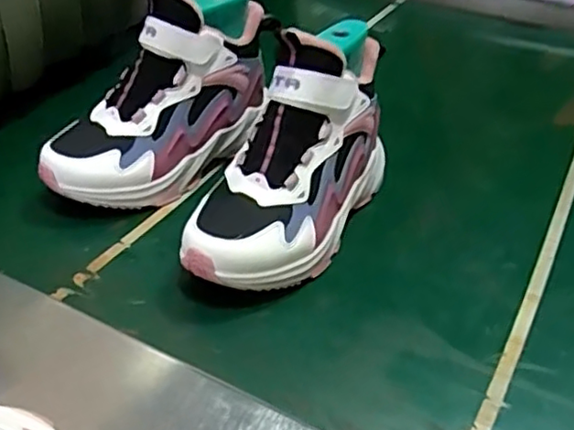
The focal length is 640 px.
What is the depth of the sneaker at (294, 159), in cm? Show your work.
Opposite edges: (369, 35), (243, 290)
Physical span across the line of sight ≈ 21.8 cm
Apparent span = √((369 - 243)² + (290 - 35)²) = 284 px
Distance = focal length · physical span / apparent span = 640 · 21.8 / 284 = 49.1 cm
